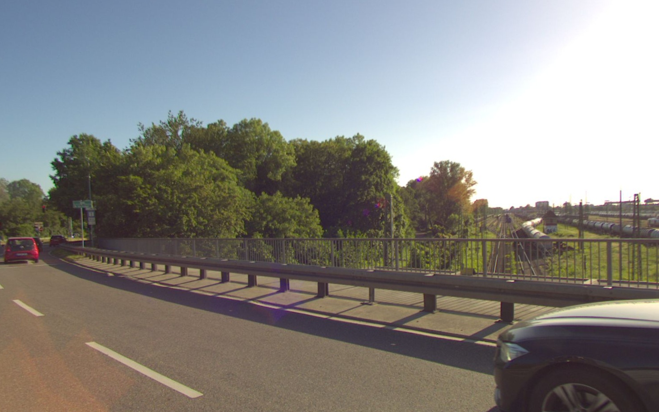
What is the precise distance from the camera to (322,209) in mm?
66498

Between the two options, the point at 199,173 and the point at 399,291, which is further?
the point at 199,173

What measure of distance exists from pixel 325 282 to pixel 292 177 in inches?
2360

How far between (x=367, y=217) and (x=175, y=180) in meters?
30.0

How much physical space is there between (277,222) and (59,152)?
31.4 metres

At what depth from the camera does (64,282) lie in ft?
44.6

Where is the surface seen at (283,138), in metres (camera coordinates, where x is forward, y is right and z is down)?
(65.11, -6.68, -9.45)

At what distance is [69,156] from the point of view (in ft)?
167

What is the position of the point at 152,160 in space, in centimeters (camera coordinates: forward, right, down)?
(4225, -1673, -415)

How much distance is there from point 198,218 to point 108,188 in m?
9.45

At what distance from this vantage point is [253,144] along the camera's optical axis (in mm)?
65310

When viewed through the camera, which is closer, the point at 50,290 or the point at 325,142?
the point at 50,290

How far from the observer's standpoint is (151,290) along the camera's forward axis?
1153cm

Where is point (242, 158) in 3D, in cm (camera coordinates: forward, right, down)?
(6076, -1180, -623)

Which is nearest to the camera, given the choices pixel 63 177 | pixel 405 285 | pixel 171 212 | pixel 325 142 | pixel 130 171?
pixel 405 285

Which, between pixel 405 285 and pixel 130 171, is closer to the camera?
pixel 405 285

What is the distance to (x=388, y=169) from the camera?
70.6 m

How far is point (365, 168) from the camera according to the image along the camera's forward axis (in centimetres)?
6489

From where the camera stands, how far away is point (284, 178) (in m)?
70.4

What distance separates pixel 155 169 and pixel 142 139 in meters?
18.3

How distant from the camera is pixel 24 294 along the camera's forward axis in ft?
35.2

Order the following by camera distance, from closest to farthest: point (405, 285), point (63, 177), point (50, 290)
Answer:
point (405, 285)
point (50, 290)
point (63, 177)

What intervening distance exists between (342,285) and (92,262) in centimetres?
1720
